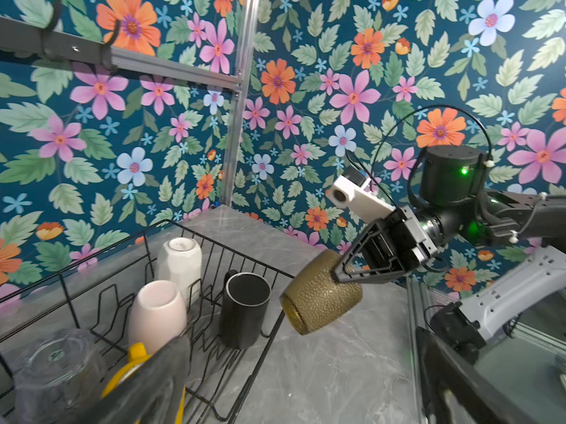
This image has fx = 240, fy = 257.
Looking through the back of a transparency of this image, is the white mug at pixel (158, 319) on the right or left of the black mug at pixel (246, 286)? right
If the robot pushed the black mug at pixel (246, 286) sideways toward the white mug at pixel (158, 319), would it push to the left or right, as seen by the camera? left
